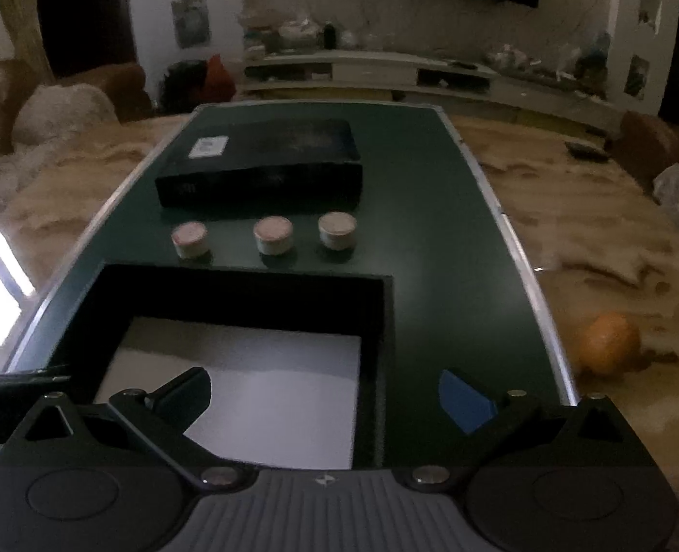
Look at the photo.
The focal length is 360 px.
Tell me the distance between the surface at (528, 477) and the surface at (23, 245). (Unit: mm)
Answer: ~655 mm
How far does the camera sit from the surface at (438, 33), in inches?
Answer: ~67.3 in
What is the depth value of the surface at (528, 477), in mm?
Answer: ~51 mm
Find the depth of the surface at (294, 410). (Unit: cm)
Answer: ~25.6 cm
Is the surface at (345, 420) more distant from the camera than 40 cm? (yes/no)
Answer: No
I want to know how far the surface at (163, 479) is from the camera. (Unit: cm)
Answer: ~5.0 cm
